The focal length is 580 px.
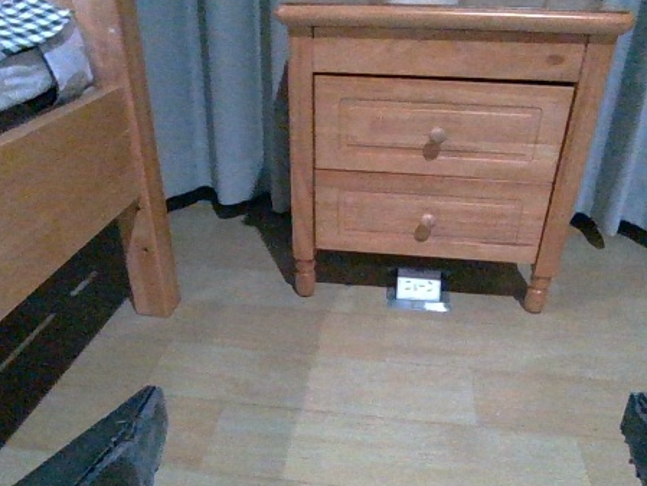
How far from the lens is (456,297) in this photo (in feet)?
3.447

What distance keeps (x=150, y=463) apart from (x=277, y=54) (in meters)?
1.087

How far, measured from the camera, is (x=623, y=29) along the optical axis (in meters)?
0.760

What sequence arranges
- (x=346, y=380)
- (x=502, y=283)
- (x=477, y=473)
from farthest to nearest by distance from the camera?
(x=502, y=283) → (x=346, y=380) → (x=477, y=473)

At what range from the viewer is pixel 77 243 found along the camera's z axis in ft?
2.312

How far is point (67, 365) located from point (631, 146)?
42.26 inches

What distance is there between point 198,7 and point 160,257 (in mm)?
507

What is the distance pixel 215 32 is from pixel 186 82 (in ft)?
0.479

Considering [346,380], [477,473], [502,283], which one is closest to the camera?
[477,473]

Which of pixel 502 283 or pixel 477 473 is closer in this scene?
pixel 477 473

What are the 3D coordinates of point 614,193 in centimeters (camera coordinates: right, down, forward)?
(59.2, -9.9, 115.9)

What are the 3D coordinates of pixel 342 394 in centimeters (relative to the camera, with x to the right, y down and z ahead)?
(2.7, 22.1, 82.5)

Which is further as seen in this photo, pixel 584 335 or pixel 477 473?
pixel 584 335

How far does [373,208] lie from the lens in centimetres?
94.8

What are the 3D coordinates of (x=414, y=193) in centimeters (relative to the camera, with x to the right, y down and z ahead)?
(14.5, -7.7, 92.6)

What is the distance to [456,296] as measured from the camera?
3.463ft

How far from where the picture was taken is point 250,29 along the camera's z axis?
3.670 ft

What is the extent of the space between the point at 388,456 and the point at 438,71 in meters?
0.535

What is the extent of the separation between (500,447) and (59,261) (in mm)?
595

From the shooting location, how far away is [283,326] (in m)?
0.979

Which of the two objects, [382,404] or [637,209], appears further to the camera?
[637,209]

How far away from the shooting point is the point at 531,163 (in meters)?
0.874

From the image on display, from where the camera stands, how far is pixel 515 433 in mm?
751
